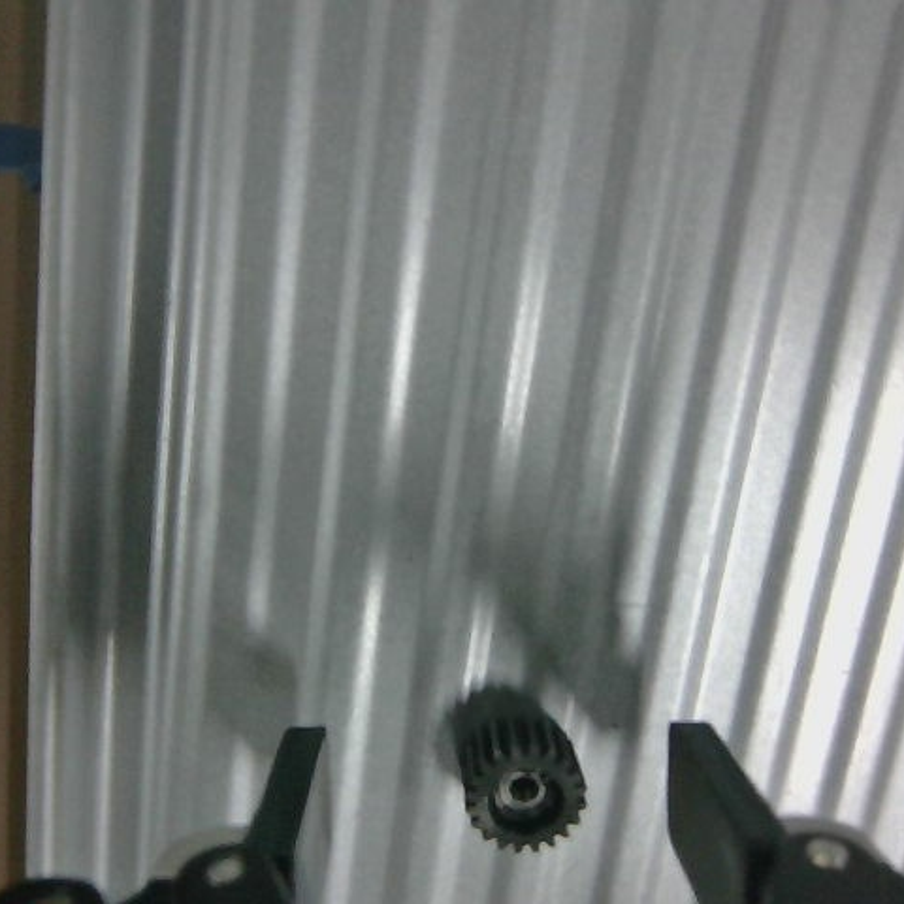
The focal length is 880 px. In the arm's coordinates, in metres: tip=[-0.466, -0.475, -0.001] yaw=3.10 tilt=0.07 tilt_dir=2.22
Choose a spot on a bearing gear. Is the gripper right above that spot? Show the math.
Bearing gear: pixel (520, 791)
Where the gripper would land: (495, 767)
Gap right in the image ≈ 0.004 m
Gap up in the image ≈ -0.004 m
Image right, in the arm's axes = (cos(yaw), sin(yaw)) = (cos(3.10), sin(3.10)) = (-0.999, 0.042)
Image up, in the arm's axes = (-sin(yaw), cos(yaw)) = (-0.042, -0.999)
Move = gap right × image right + gap up × image up = 0.004 × (-0.999, 0.042) + (-0.004) × (-0.042, -0.999) = (-0.004, 0.004) m
Target = tip + move = (-0.466, -0.475) + (-0.004, 0.004) = (-0.470, -0.471) m
Length of the move = √((-0.004)² + 0.004²) = 0.006 m
Lined up (within 0.02 m)? 0.006 < 0.02, so yes
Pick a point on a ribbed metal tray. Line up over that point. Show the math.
Ribbed metal tray: pixel (390, 379)
Where the gripper would land: (495, 767)
Gap right in the image ≈ -0.017 m
Gap up in the image ≈ 0.071 m
Image right, in the arm's axes = (cos(yaw), sin(yaw)) = (cos(3.10), sin(3.10)) = (-0.999, 0.042)
Image up, in the arm's axes = (-sin(yaw), cos(yaw)) = (-0.042, -0.999)
Move = gap right × image right + gap up × image up = -0.017 × (-0.999, 0.042) + 0.071 × (-0.042, -0.999) = (0.014, -0.072) m
Target = tip + move = (-0.466, -0.475) + (0.014, -0.072) = (-0.452, -0.547) m
Length of the move = √(0.014² + (-0.072)²) = 0.073 m
Lined up before the move (within 0.02 m)? 0.073 ≥ 0.02, so no
